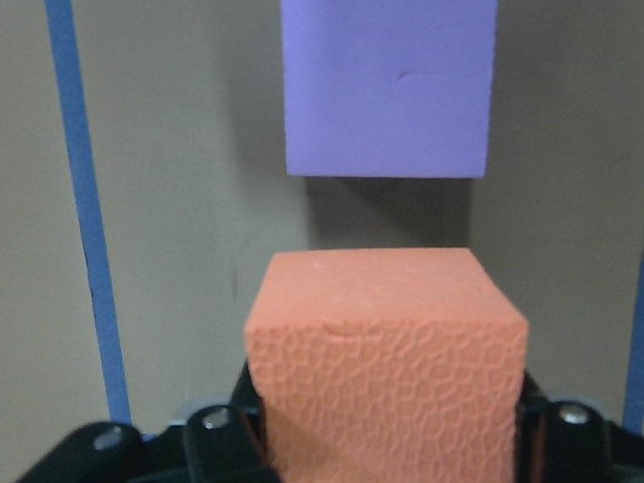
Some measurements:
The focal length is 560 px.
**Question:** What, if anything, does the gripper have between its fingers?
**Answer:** An orange block

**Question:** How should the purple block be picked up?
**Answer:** Grip it gently by opposite sides

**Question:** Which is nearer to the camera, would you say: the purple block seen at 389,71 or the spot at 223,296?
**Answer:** The purple block seen at 389,71.

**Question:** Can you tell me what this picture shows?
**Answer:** A close-up view from above a gripper shows an orange block with a textured side and a purple block over a grey surface marked with blue lines.

